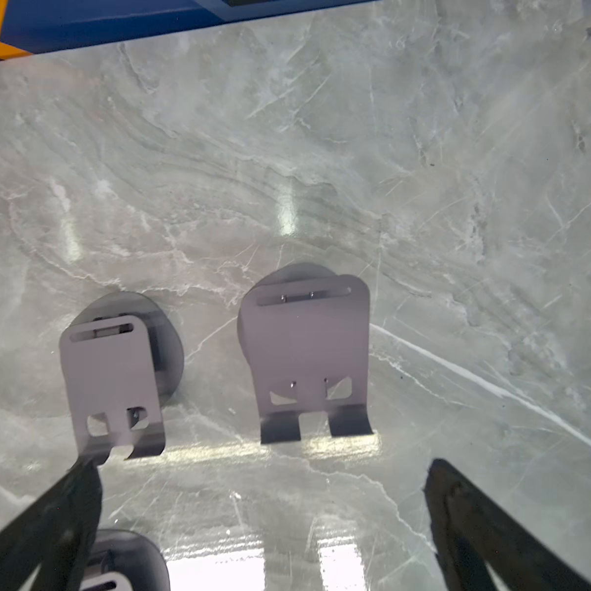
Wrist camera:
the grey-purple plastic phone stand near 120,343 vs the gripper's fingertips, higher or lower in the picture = higher
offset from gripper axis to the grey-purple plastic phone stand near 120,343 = 0.094 metres to the left, then 0.038 metres down
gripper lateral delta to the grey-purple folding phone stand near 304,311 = 0.018 metres to the right
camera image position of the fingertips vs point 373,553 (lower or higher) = higher
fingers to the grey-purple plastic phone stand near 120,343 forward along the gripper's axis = 0.114 metres
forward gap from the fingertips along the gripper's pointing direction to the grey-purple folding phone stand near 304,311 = 0.071 metres
